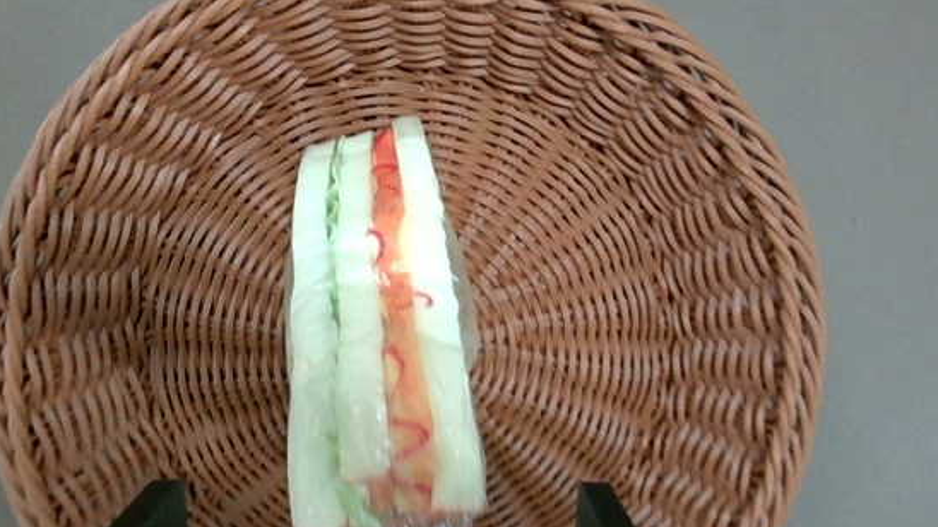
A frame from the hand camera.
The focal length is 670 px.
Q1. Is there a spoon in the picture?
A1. No, there isn't.

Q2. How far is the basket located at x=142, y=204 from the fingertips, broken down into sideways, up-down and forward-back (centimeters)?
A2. 9.9 cm left, 6.6 cm up, 10.2 cm forward

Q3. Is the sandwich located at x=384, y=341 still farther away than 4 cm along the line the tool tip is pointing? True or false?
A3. false

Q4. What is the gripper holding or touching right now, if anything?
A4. The gripper doesn't appear to be holding anything; its fingers are open and apart.

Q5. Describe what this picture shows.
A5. A wrapped sandwich with white bread and green and orange-red layers lies in a round brown wicker basket on a plain grey surface, with two dark gripper tips at the bottom edge.

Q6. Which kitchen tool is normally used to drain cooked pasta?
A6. A colander.

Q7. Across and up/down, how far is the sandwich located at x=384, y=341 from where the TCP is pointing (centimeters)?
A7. 0.2 cm left, 3.3 cm up

